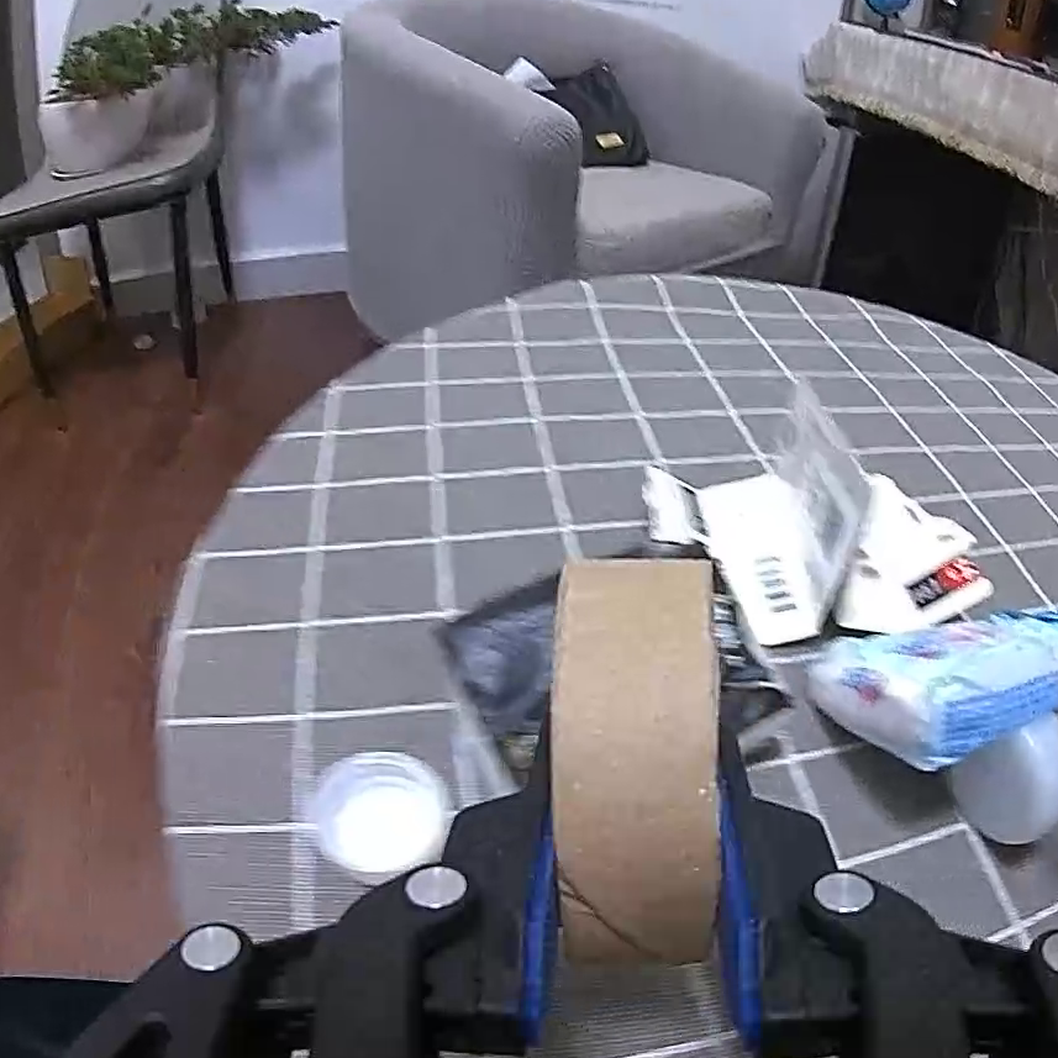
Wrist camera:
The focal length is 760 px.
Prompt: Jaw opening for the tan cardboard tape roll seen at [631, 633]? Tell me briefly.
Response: Maybe 0.8 inches.

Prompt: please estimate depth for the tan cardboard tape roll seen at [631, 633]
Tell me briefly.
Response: Depth: 3.8 inches.

